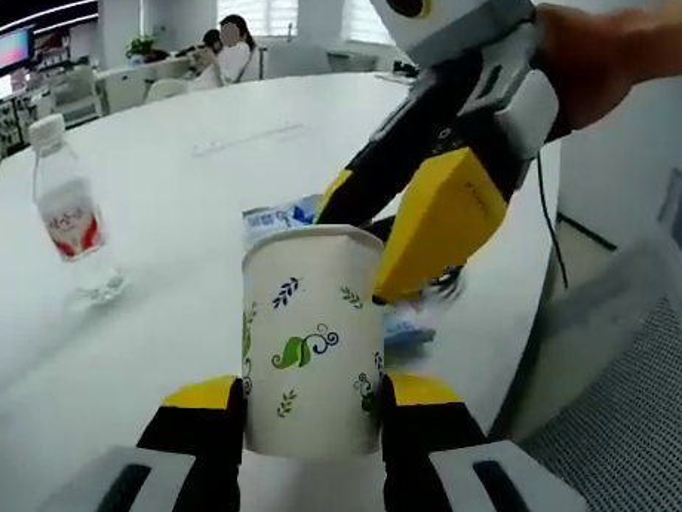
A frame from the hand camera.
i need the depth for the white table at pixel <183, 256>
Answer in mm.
Close to 319 mm.
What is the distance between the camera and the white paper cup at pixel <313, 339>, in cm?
The camera is 10.0 cm from the white paper cup at pixel <313, 339>.
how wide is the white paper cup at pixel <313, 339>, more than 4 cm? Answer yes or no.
yes
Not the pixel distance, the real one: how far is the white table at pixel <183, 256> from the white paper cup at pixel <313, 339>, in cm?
Straight line: 26.0 cm.
